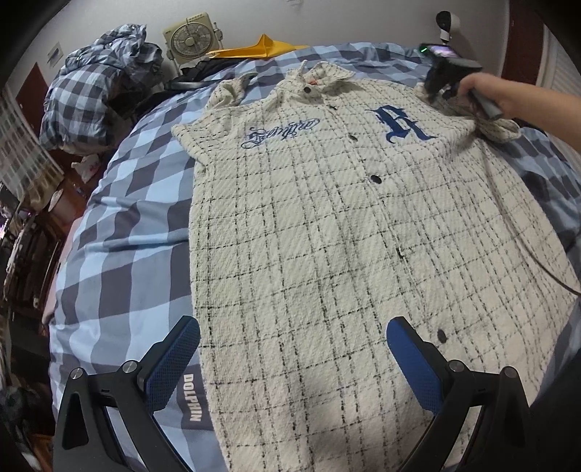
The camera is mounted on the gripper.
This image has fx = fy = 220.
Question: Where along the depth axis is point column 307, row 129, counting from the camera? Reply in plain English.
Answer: Point column 307, row 129 sits 32.5 cm from the camera.

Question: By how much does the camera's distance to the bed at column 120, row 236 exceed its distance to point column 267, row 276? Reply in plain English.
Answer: Compared with point column 267, row 276, the bed at column 120, row 236 is farther from the lens by 6.6 cm.

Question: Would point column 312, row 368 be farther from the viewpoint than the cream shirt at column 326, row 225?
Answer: no

